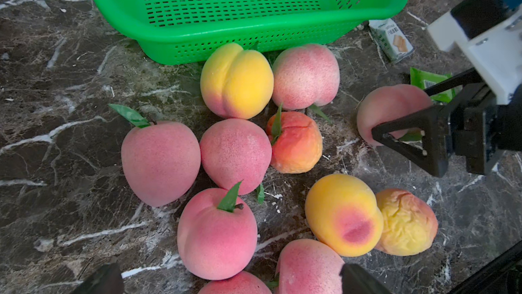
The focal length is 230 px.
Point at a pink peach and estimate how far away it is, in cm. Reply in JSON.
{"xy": [235, 144], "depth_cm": 22.1}
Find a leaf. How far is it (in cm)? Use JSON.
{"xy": [229, 202], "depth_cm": 21.0}
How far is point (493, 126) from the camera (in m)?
0.209
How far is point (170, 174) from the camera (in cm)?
20.5
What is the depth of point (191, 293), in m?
0.244
